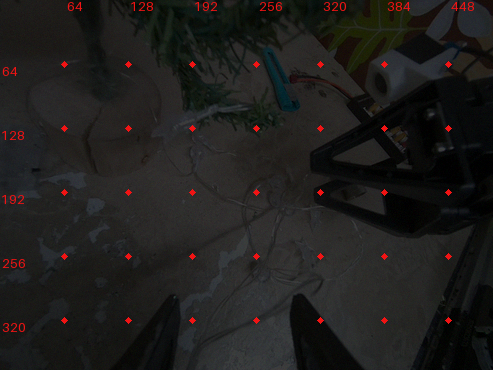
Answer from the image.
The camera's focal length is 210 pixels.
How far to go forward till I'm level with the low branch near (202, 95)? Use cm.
7.1 cm
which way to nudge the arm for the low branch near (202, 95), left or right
left
